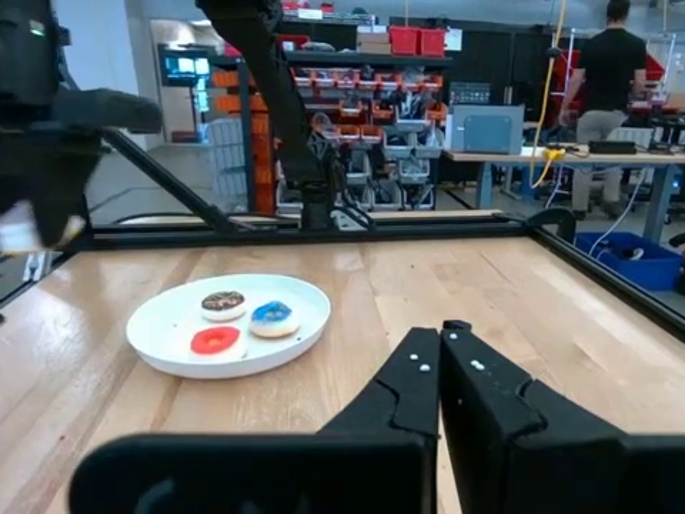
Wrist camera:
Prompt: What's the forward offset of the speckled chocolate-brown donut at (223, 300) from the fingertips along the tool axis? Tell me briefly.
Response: Roughly 0.346 m ahead of the tips.

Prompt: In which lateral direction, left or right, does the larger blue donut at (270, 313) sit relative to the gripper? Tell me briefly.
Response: Left.

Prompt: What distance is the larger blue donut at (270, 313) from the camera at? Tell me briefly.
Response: About 0.462 m from the camera.

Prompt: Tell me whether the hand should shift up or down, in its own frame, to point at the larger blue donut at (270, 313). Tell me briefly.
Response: Shift down.

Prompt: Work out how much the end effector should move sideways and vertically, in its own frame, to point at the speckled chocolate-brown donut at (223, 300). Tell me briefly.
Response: Shift 0.190 m left and 0.159 m down.

